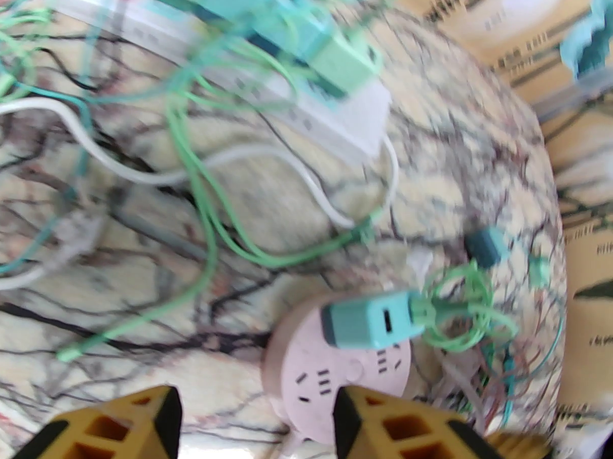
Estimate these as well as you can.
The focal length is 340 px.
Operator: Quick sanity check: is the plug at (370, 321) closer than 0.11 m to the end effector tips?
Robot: yes
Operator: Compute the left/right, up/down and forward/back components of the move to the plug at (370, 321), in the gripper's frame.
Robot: 5.9 cm right, 2.1 cm down, 5.0 cm forward
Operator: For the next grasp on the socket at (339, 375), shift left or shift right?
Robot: right
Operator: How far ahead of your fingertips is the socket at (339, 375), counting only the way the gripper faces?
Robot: 6.4 cm
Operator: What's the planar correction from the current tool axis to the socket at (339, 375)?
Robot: 5.6 cm right, 7.7 cm down
